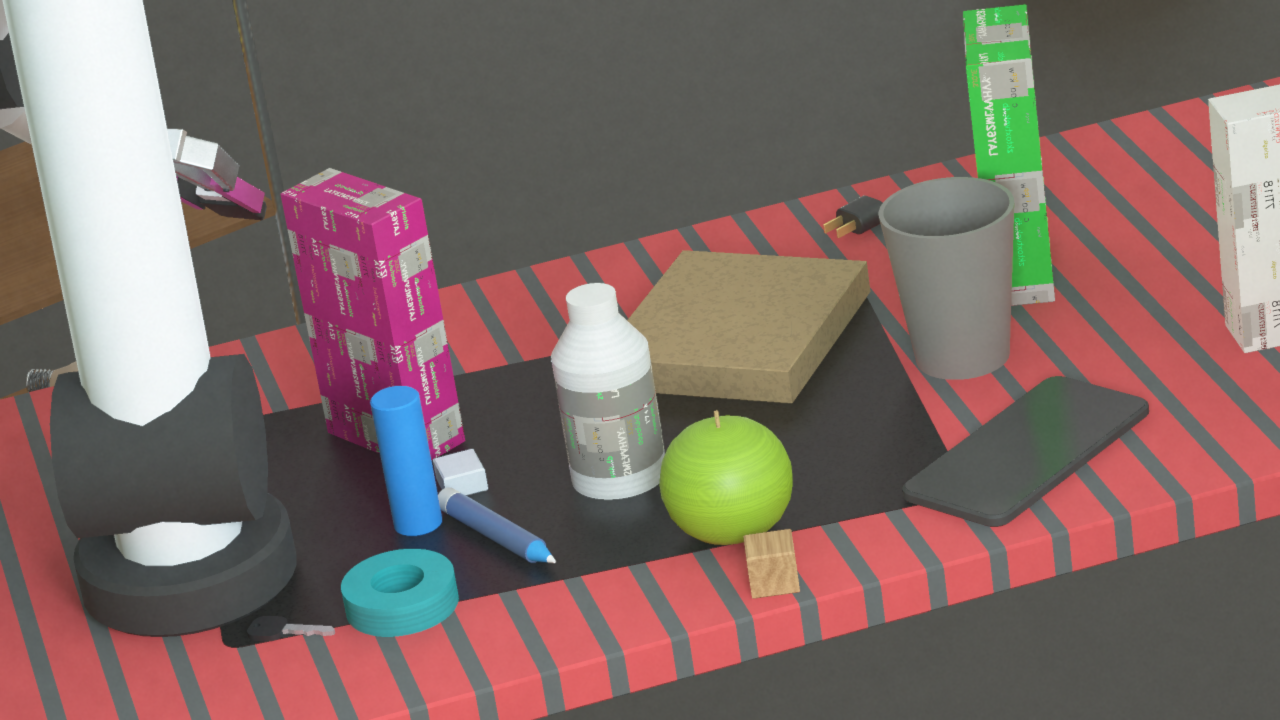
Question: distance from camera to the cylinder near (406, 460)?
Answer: 2.4m

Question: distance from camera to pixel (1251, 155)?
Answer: 2.4m

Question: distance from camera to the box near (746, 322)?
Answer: 2.5m

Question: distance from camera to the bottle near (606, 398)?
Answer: 2.4m

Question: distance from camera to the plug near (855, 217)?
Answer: 2.7m

